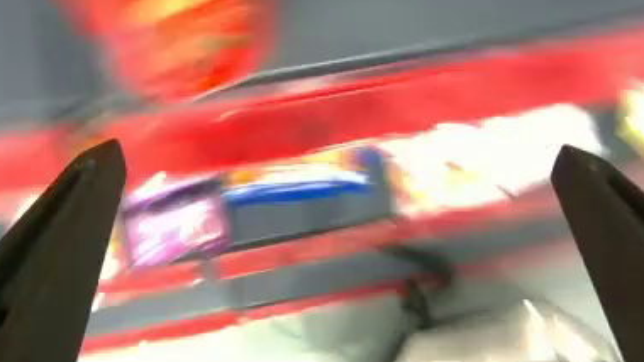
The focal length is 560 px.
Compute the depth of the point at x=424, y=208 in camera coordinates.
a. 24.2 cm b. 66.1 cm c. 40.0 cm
b. 66.1 cm

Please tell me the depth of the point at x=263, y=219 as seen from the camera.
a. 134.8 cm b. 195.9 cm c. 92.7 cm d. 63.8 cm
d. 63.8 cm

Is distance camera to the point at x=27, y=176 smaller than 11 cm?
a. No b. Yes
a. No

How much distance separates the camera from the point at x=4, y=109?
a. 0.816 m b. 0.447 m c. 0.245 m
c. 0.245 m

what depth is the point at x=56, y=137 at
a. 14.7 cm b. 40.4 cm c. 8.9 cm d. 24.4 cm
d. 24.4 cm

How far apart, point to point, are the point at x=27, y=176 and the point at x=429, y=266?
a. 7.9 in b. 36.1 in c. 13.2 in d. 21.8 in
b. 36.1 in

